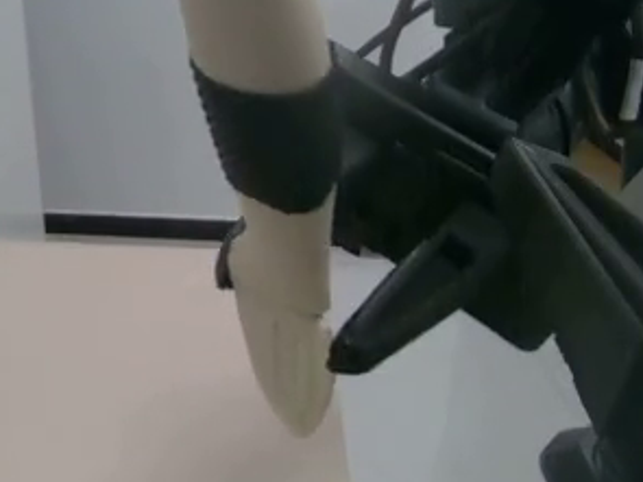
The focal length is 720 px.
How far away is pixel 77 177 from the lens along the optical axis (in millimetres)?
1745

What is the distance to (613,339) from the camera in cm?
10.2

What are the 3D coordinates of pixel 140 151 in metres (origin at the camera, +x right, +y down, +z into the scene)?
(-0.468, -0.228, 1.769)

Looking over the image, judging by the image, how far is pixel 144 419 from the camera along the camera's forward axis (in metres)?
0.630

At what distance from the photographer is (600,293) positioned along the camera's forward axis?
10.5 centimetres

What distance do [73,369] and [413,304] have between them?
0.550m

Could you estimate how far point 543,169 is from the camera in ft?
0.408

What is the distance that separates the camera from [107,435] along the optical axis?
60.5 centimetres

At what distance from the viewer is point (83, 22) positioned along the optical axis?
1634 mm

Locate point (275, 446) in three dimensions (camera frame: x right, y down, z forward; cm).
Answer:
(-4.2, 17.6, 62.0)

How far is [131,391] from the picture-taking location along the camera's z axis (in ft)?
2.180

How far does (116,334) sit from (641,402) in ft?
2.323

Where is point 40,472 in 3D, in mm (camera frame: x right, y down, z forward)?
(-229, 189, 553)

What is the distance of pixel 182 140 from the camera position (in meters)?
1.789
